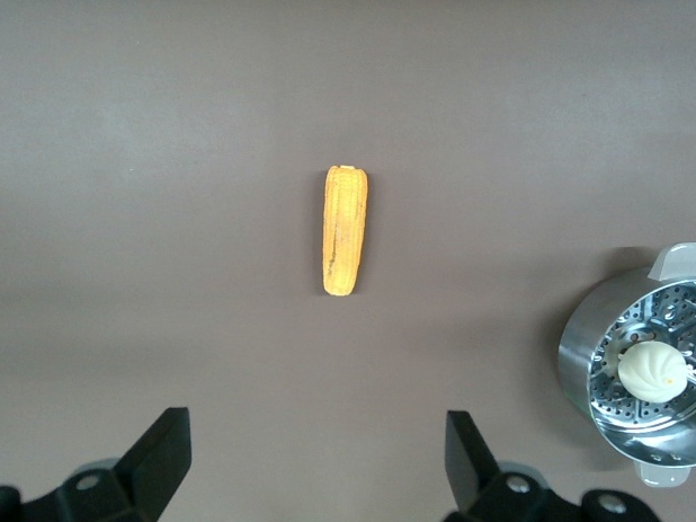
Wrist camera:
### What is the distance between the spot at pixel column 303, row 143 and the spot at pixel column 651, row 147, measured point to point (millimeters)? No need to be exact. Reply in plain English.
The spot at pixel column 303, row 143 and the spot at pixel column 651, row 147 sit about 431 mm from each other.

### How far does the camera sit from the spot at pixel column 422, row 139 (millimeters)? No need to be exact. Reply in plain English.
The spot at pixel column 422, row 139 has a depth from the camera of 531 mm.

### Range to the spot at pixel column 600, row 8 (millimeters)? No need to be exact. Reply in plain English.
The distance from the camera to the spot at pixel column 600, row 8 is 505 mm.

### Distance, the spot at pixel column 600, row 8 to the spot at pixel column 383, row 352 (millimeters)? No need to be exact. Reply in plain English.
The spot at pixel column 383, row 352 lies at a distance from the spot at pixel column 600, row 8 of about 492 mm.

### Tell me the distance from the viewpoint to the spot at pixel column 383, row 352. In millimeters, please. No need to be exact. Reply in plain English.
The spot at pixel column 383, row 352 sits 580 mm from the camera.

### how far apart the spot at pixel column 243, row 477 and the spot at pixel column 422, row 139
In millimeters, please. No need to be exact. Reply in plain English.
The spot at pixel column 243, row 477 and the spot at pixel column 422, row 139 sit about 520 mm from each other.

